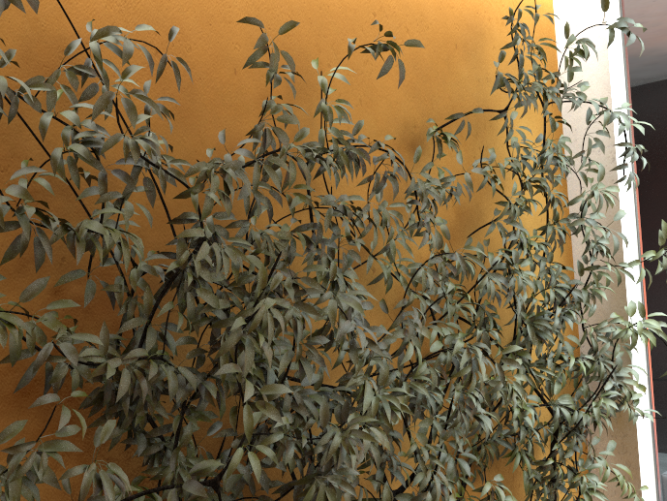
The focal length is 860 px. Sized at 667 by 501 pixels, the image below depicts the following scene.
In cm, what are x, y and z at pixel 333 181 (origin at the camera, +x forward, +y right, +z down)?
(285, 0, -23)

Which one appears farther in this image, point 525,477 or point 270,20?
point 525,477

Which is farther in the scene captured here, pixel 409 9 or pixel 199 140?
pixel 409 9

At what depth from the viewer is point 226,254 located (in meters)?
2.19

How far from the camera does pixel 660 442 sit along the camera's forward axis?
22.5 ft

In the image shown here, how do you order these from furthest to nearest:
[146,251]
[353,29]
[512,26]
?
[512,26], [353,29], [146,251]

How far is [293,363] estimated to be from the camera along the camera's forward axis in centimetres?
244

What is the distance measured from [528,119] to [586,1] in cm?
56

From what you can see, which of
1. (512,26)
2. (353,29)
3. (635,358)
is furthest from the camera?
(635,358)

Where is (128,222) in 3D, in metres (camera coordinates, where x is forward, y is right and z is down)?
(2.11, -0.49, -0.07)

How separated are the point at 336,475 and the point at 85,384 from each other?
0.70m

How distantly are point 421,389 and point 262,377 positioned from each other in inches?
18.8

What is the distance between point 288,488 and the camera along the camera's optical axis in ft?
7.78

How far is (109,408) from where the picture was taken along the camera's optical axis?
2.11 metres

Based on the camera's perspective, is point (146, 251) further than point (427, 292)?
No

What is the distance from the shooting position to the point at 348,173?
9.48 feet

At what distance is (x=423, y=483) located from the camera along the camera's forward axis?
249 cm

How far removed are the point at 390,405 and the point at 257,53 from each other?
0.99 m

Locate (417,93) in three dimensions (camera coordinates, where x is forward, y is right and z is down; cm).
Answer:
(313, 31, -57)

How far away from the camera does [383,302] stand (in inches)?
108

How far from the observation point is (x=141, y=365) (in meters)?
2.01

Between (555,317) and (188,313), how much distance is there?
1.49m

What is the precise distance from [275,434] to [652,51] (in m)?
4.64
